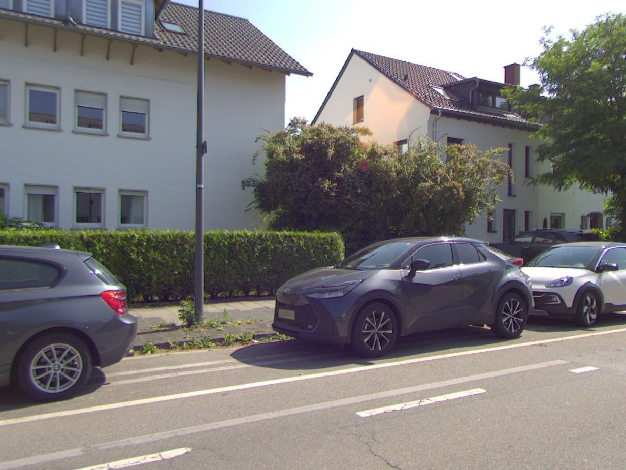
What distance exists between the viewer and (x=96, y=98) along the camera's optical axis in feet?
56.9

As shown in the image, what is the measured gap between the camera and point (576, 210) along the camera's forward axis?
26.6 m

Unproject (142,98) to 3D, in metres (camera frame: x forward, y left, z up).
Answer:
(15.51, 5.30, 4.09)

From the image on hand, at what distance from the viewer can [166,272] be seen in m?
10.3

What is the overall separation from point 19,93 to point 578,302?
48.1 feet

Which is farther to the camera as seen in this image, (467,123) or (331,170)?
(467,123)

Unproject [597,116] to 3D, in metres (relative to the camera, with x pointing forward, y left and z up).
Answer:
(18.49, -10.55, 4.25)

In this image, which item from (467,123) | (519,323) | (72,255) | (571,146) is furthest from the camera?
(467,123)

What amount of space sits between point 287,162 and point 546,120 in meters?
14.8

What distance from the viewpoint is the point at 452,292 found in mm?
7211

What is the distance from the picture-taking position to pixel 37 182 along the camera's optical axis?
47.4ft

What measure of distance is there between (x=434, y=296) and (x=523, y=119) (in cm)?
1949

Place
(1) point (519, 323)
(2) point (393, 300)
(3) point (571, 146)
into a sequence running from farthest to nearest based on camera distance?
1. (3) point (571, 146)
2. (1) point (519, 323)
3. (2) point (393, 300)

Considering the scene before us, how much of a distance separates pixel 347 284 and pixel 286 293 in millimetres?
838

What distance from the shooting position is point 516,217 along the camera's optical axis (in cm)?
2388

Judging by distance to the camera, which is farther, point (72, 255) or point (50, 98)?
point (50, 98)

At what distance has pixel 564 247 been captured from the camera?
1004cm

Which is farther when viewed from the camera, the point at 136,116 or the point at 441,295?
the point at 136,116

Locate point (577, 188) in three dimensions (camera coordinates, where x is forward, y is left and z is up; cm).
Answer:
(2659, -1408, 239)

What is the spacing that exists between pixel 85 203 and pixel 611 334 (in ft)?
51.9

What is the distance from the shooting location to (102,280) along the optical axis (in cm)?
506

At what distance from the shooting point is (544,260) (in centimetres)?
934

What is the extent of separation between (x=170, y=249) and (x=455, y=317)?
5.73 metres
